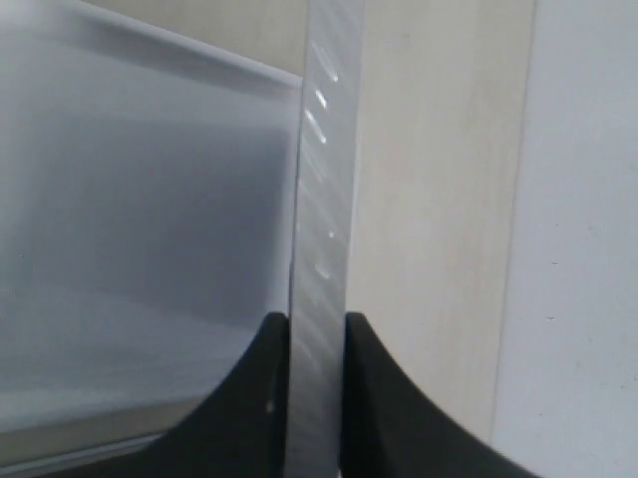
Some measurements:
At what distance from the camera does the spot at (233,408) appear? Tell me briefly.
7.6 cm or so.

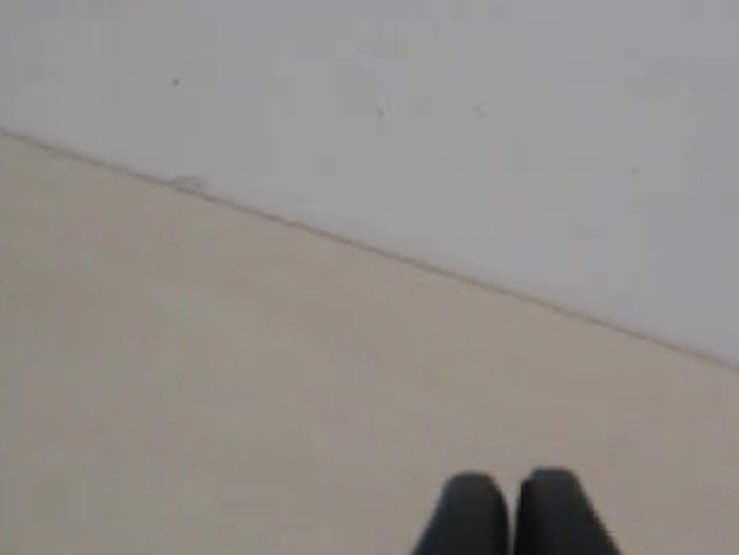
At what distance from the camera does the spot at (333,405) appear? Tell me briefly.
57.4 cm or so.

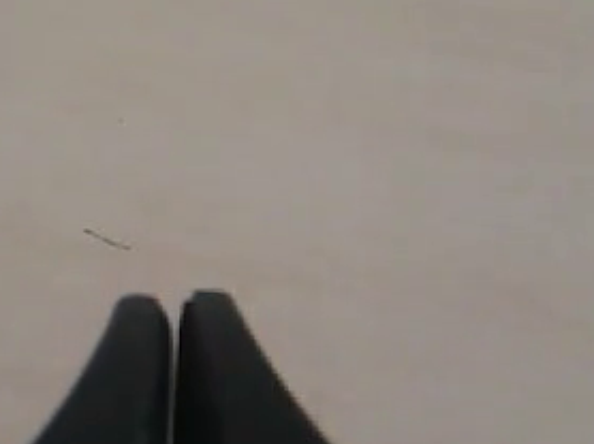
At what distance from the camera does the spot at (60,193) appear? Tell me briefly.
47.3 cm or so.

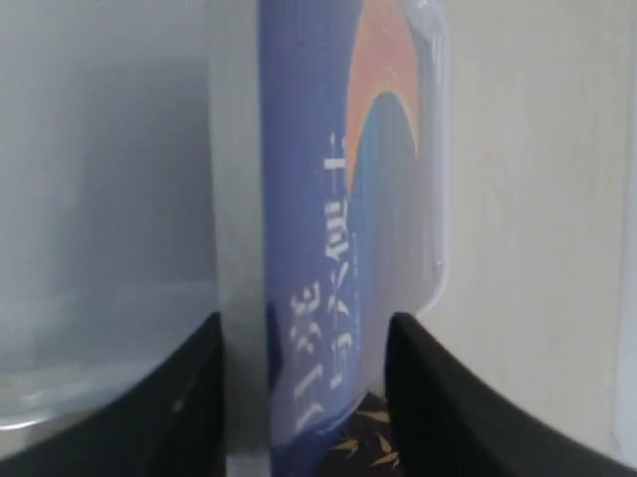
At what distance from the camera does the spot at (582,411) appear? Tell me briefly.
44.0 cm or so.

